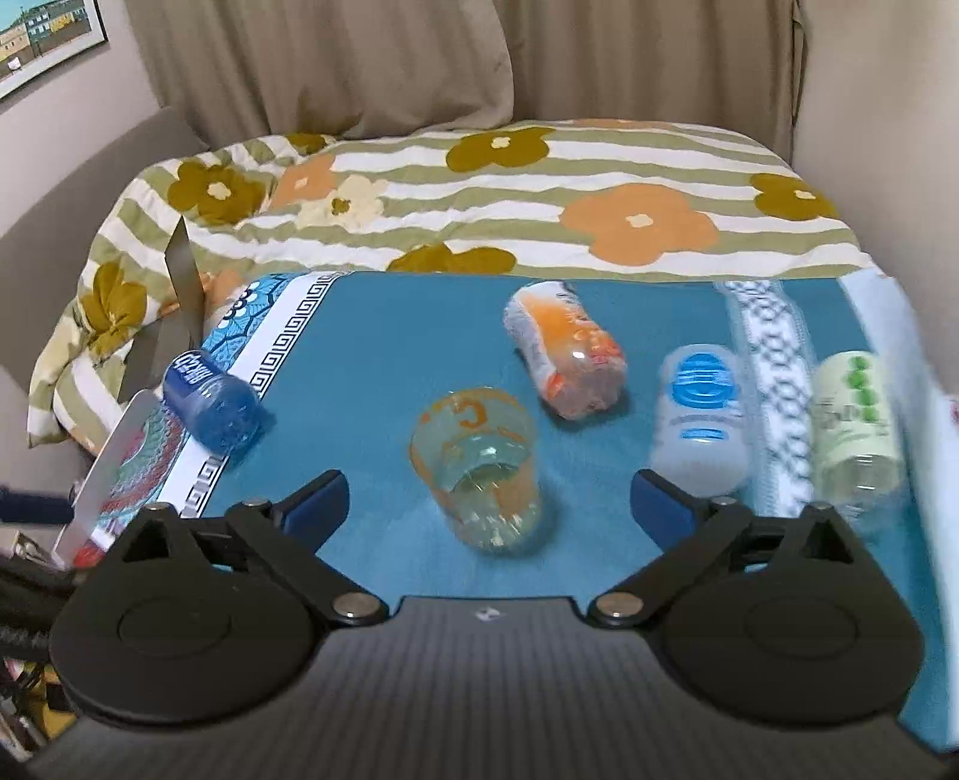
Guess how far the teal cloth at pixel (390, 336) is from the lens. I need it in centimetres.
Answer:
Around 39 centimetres
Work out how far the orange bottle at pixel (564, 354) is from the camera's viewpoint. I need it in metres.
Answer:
Around 0.27 metres
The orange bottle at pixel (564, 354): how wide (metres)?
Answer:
Around 0.06 metres
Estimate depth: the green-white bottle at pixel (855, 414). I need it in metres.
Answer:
Around 0.20 metres
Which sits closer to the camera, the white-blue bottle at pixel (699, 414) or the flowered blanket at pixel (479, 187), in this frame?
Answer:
The white-blue bottle
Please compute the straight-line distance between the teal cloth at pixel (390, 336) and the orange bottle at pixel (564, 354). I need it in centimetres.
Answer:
Around 18 centimetres
